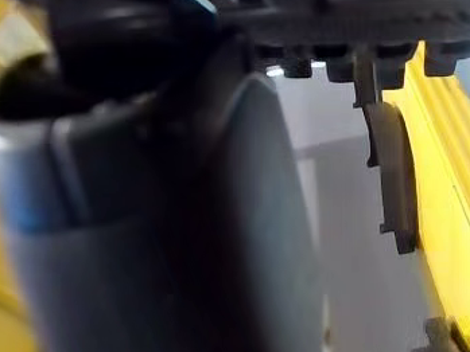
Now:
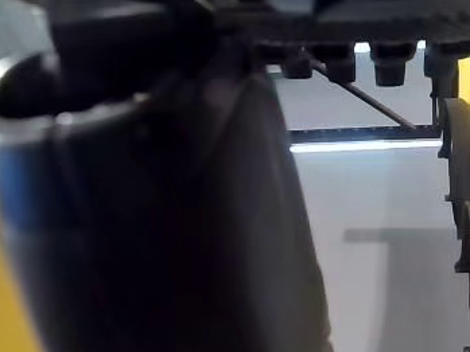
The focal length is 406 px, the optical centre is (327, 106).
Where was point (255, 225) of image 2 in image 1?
on the gripper
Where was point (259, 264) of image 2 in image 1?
on the gripper
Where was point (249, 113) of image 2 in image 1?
on the gripper
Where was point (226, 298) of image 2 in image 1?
on the gripper
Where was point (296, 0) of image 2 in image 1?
on the gripper
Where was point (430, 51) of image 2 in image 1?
on the gripper
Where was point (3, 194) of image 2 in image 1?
on the gripper
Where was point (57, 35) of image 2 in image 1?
on the gripper
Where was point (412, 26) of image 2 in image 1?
on the gripper
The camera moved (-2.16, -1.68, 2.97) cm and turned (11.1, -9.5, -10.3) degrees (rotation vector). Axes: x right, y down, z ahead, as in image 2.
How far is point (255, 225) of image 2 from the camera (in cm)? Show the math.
In image 1: it moves with the camera, so can't triangulate
Depth by eye ~ 6.3 cm
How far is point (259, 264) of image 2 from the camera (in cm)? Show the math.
In image 1: it moves with the camera, so can't triangulate
Depth by eye ~ 6.3 cm
